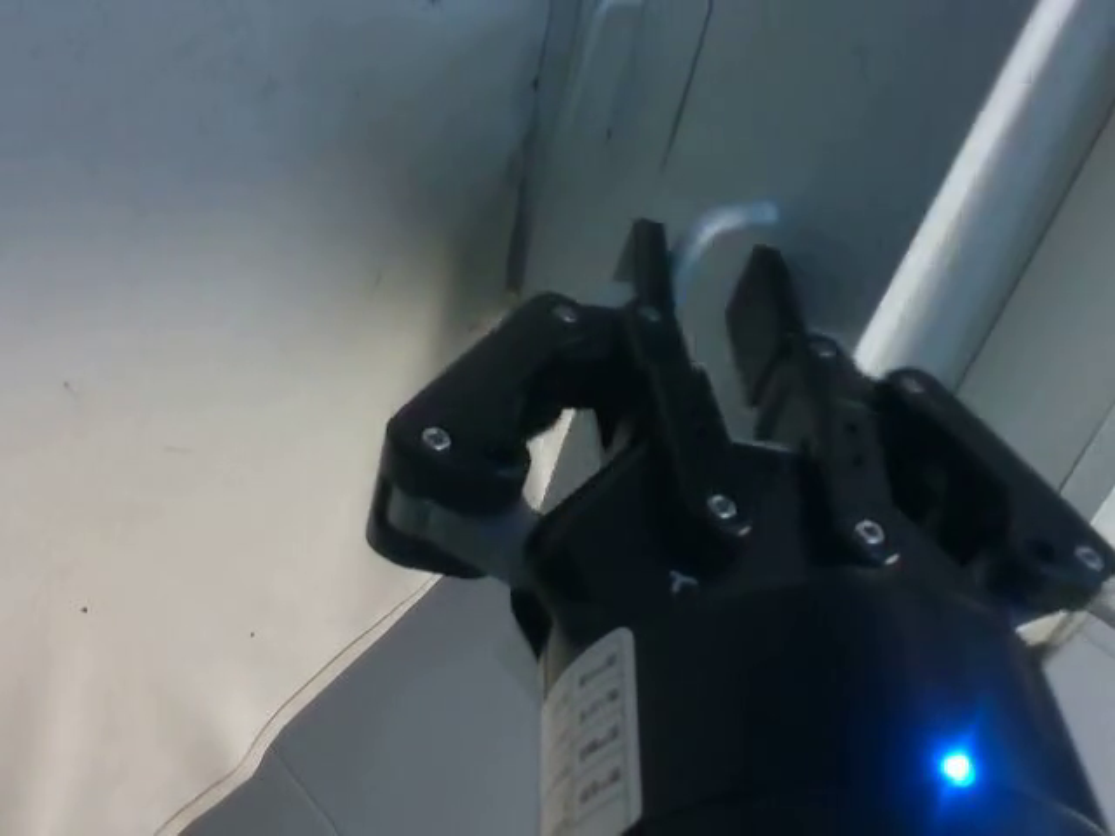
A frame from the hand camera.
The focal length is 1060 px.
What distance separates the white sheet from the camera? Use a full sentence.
The white sheet sits 490 mm from the camera.

